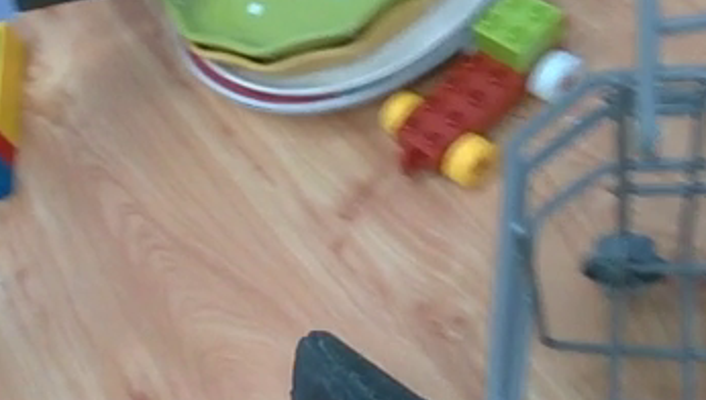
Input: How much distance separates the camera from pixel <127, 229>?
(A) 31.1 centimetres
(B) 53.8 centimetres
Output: (B)
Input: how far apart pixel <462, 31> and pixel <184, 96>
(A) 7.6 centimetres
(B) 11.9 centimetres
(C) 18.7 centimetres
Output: (C)
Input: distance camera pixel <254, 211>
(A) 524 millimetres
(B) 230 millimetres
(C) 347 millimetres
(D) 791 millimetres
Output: (A)
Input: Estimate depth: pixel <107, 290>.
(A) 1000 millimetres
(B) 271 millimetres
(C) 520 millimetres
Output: (C)
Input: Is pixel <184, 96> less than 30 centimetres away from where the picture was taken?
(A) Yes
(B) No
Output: (B)
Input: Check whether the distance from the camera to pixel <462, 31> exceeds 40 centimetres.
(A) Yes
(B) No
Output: (A)
